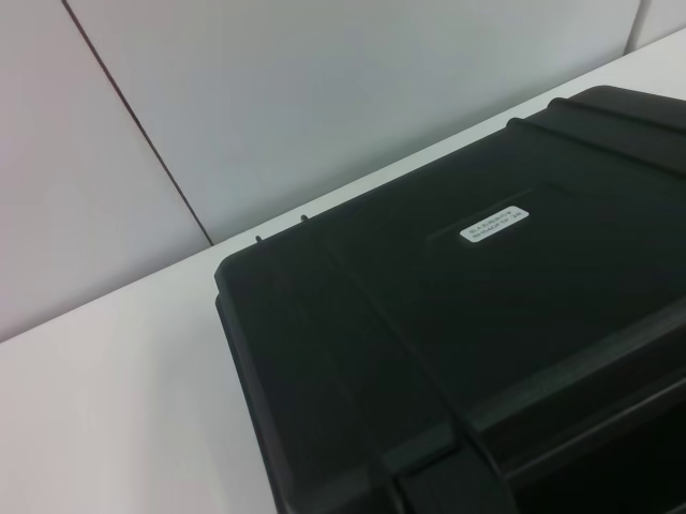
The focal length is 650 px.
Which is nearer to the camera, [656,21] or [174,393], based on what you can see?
[174,393]

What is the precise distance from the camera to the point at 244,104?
48.0cm

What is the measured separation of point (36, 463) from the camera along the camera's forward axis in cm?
42.4

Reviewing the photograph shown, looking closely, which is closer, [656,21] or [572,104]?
[572,104]

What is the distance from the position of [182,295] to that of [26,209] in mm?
126

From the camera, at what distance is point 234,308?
1.236 feet

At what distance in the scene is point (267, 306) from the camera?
1.211 ft

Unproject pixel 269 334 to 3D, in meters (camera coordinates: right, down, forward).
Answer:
(-0.039, 0.037, 0.349)

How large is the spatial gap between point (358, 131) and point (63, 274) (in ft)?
0.87

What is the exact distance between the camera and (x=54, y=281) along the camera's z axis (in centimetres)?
52.6

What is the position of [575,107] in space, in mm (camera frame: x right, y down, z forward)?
(156, -106, 444)

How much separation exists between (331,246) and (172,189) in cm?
17.8

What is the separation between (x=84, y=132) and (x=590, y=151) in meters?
0.32

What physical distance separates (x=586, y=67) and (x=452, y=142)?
0.16 meters

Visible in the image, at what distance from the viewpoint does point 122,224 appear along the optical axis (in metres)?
0.52

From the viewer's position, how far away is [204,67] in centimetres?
44.0

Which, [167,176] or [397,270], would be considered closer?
[397,270]

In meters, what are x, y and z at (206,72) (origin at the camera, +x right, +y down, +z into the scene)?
(-0.091, -0.130, 0.444)

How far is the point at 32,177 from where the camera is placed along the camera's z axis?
1.464 ft

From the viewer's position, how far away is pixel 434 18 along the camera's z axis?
50.3 centimetres

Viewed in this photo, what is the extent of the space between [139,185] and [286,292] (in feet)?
0.61
